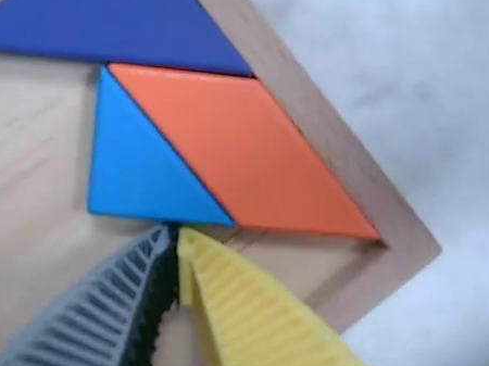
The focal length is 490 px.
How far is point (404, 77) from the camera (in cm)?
12.3
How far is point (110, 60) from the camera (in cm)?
11.0
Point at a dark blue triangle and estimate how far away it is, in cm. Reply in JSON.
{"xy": [110, 5], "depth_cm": 10.8}
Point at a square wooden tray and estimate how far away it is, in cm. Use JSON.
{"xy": [309, 108], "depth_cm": 11.3}
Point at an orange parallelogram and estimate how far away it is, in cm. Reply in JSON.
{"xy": [243, 151], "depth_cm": 11.3}
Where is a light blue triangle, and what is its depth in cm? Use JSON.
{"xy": [130, 168], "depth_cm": 11.2}
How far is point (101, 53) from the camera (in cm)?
10.9
